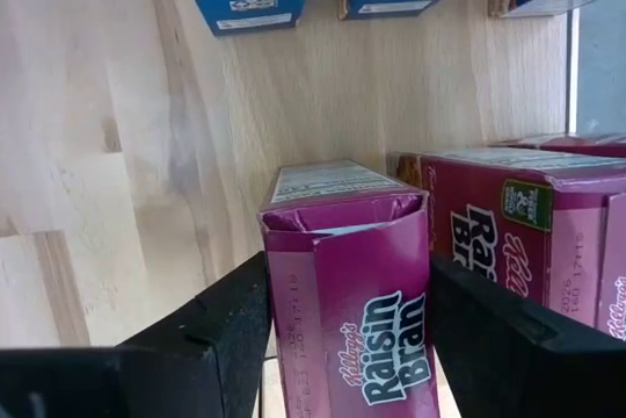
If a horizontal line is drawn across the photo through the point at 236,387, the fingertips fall above it.
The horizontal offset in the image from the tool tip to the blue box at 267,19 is 3.3 centimetres left.
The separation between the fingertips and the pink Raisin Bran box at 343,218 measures 2.5 centimetres.
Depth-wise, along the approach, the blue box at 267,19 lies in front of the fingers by 8.6 centimetres.
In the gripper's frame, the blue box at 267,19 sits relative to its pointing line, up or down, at 7.5 centimetres up.
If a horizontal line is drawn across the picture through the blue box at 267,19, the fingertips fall below it.
